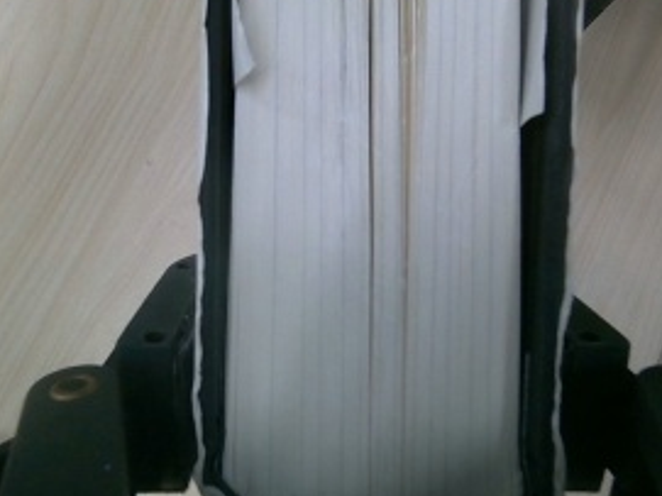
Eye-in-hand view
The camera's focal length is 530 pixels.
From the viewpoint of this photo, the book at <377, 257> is 70 mm away.
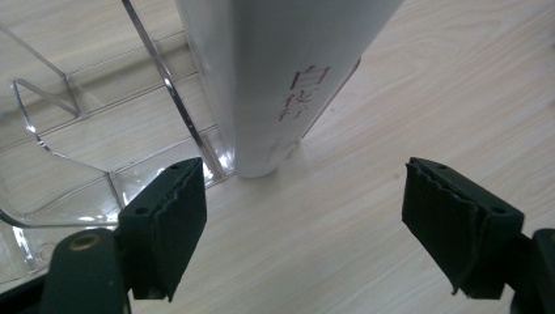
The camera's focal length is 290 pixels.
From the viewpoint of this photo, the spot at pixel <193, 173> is 89 mm away.
